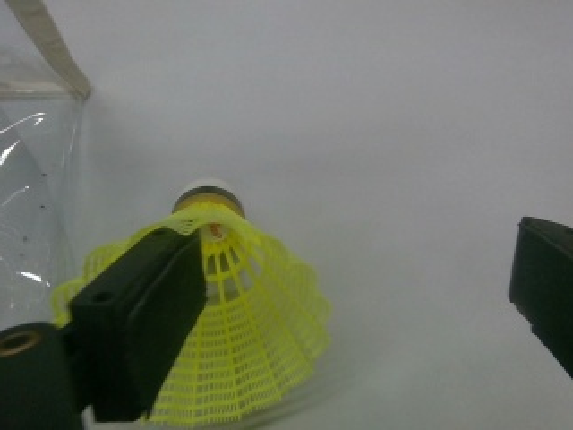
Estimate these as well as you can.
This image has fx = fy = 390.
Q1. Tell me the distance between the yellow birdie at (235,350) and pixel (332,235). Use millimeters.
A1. 65 millimeters.

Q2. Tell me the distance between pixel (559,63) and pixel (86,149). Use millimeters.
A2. 297 millimeters.

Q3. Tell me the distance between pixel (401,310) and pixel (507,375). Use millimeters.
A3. 44 millimeters.

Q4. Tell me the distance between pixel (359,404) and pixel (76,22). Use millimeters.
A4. 253 millimeters.

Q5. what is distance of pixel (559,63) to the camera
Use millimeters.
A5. 252 millimeters.

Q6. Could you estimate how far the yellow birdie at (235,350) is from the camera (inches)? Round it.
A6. 5 inches.

